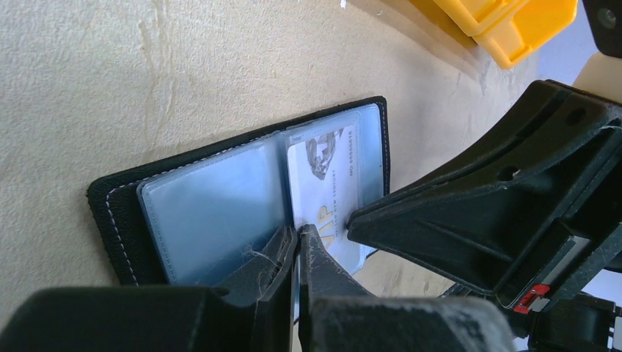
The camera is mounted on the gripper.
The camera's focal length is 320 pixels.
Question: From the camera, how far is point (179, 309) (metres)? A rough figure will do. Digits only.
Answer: 0.03

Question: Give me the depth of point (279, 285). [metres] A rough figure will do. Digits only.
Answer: 0.08

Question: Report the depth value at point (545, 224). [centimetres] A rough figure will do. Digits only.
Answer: 14

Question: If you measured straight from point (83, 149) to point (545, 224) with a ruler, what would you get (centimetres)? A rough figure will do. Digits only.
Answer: 18

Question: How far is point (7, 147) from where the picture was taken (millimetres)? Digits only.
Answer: 79

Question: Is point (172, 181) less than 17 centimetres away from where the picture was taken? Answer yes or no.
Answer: yes

